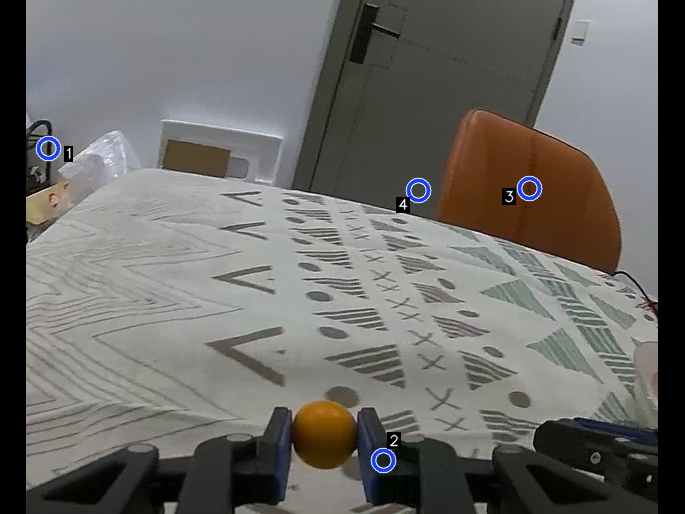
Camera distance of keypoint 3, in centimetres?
approximately 85.5cm
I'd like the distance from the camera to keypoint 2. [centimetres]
approximately 9.9cm
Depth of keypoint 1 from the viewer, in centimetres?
approximately 147.5cm
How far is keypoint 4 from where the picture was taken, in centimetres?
approximately 181.1cm
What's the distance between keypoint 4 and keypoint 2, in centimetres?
approximately 176.8cm
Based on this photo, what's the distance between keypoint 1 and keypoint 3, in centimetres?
approximately 166.8cm
